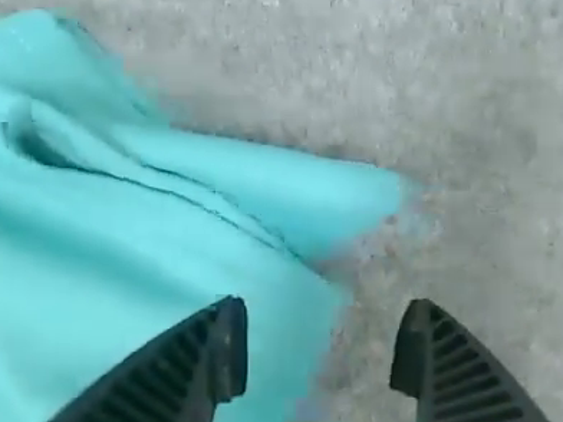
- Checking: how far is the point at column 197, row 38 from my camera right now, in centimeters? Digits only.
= 17.5
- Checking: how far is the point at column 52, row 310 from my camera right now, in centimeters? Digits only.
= 15.6
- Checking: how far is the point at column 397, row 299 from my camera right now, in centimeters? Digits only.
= 20.3
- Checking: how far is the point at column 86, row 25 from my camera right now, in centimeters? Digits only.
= 16.6
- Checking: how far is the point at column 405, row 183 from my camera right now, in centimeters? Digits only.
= 19.9
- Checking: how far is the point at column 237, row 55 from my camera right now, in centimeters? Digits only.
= 17.9
